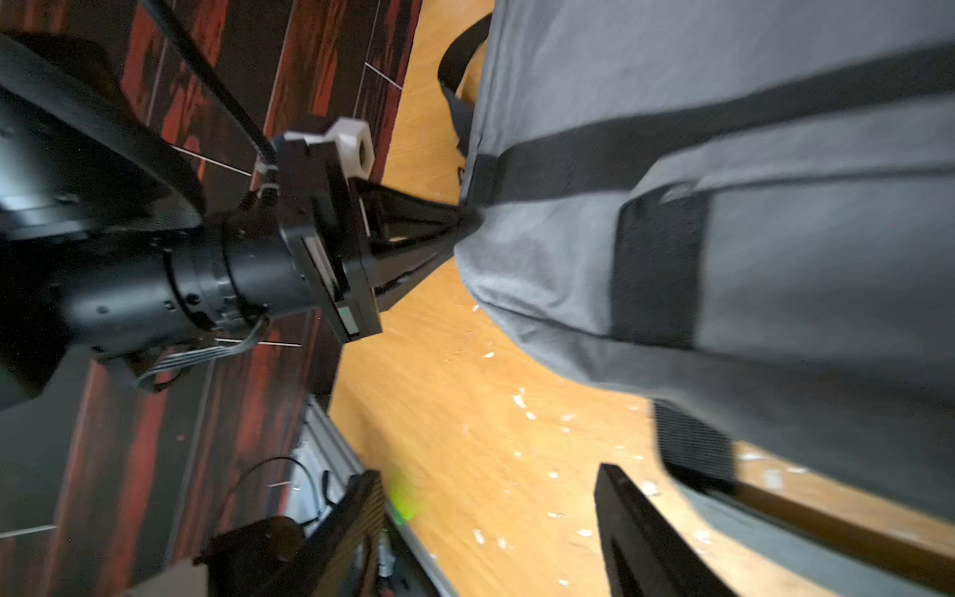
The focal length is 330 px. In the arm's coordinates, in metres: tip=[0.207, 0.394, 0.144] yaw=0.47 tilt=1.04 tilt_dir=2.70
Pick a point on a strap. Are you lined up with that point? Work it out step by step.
Strap: at (462, 48)
Where the gripper would land, going straight down: (654, 447)
Offset right in the image ~ -0.145 m
Offset up in the image ~ 0.377 m
Image right, in the arm's axes = (cos(yaw), sin(yaw)) = (cos(0.47), sin(0.47)) = (0.892, 0.453)
Image up, in the arm's axes = (-sin(yaw), cos(yaw)) = (-0.453, 0.892)
Move = offset right * image right + offset up * image up = -0.145 * (0.892, 0.453) + 0.377 * (-0.453, 0.892) = (-0.300, 0.271) m
Target = tip + move = (0.207, 0.394) + (-0.300, 0.271) = (-0.093, 0.665) m
Length of the move = sqrt((-0.300)**2 + 0.271**2) = 0.404 m
Lined up (within 0.02 m)? 0.404 >= 0.02, so no
